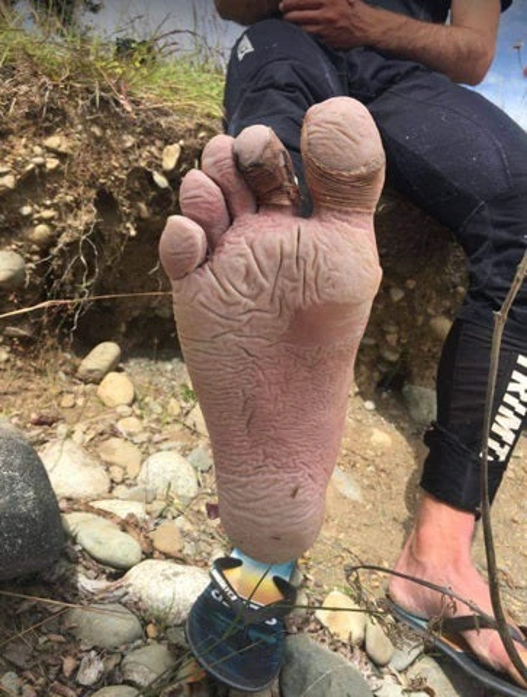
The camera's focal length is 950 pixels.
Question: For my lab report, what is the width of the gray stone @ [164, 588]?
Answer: About 8.4 cm

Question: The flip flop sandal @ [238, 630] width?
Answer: About 10.4 cm

